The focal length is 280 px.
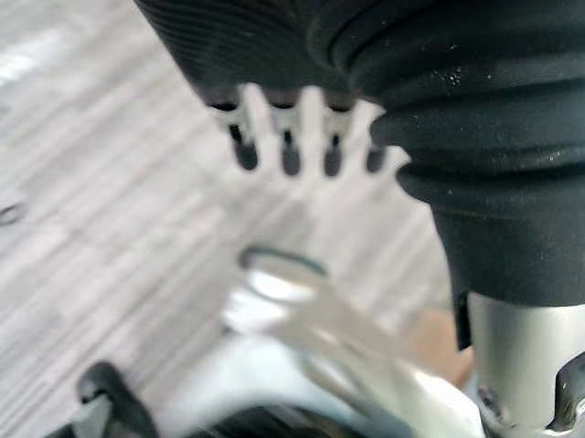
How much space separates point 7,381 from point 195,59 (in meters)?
0.68

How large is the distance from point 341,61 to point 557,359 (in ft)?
0.29

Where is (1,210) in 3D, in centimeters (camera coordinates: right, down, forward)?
(-52.9, -2.9, 48.5)

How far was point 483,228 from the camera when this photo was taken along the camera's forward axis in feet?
0.21

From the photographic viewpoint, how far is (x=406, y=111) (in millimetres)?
62

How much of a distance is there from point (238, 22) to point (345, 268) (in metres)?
0.57

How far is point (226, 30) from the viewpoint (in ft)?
0.23

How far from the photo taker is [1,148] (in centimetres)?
49.4

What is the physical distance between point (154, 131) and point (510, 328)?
0.63 m

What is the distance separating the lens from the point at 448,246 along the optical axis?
0.253 feet

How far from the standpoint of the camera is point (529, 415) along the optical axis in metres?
0.08

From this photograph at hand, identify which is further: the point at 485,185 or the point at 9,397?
the point at 9,397

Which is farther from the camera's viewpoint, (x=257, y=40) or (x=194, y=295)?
(x=194, y=295)

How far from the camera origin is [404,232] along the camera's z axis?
643 millimetres

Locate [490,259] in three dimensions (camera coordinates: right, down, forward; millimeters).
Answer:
(46, 8, 67)

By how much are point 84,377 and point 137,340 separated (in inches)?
3.72

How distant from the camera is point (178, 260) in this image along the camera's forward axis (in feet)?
1.76

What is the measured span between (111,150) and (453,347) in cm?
73.1

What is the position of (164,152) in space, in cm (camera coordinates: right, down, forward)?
(-26.9, -14.7, 55.0)

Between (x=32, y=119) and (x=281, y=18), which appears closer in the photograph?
(x=281, y=18)

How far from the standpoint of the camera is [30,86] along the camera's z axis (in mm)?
514
